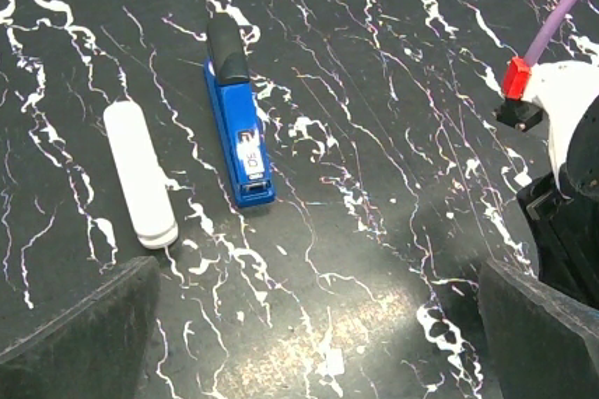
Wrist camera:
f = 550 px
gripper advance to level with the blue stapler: 25.5 cm
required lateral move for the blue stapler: left
